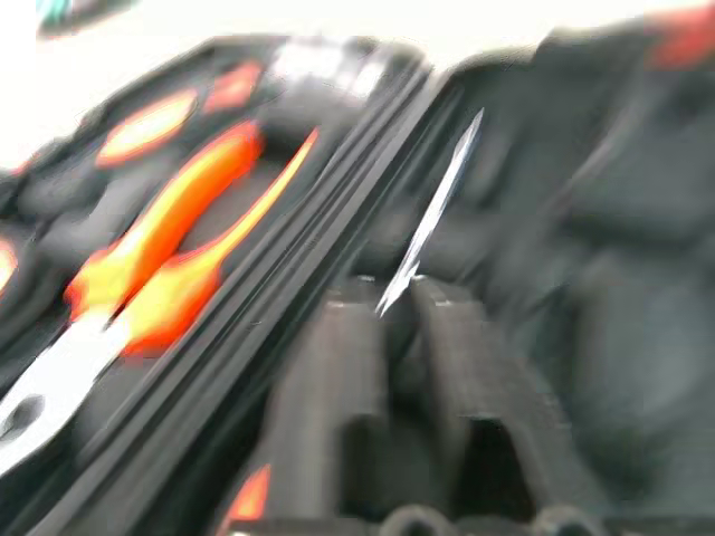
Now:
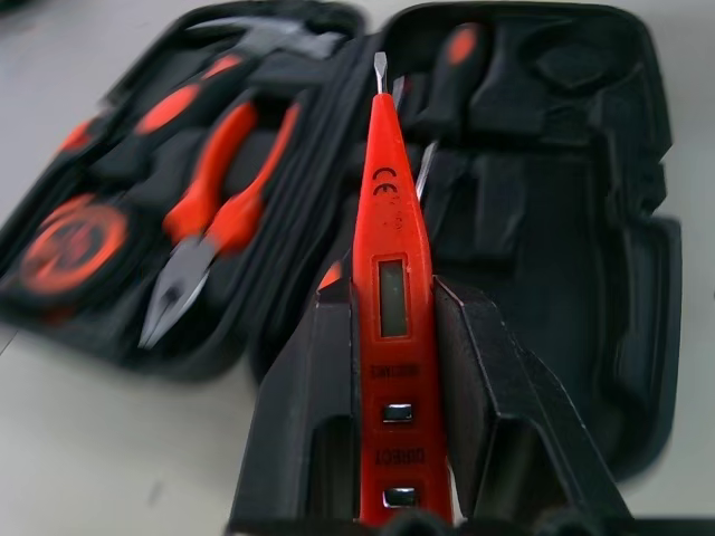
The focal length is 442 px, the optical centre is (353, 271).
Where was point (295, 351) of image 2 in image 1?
on the gripper
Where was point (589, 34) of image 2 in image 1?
out of view
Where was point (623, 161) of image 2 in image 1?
out of view
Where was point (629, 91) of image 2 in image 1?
out of view
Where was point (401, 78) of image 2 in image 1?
[467, 129]
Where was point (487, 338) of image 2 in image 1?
on the gripper
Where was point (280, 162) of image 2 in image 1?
[261, 220]
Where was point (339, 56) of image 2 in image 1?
[383, 93]
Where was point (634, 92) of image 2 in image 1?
out of view
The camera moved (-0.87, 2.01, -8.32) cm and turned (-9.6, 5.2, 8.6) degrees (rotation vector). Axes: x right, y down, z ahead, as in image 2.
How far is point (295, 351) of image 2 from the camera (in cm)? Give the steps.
In image 1: it moves with the camera, so can't triangulate
Depth ≈ 7.1 cm
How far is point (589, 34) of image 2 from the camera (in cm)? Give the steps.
In image 1: out of view, so can't triangulate
Depth ≈ 23.7 cm
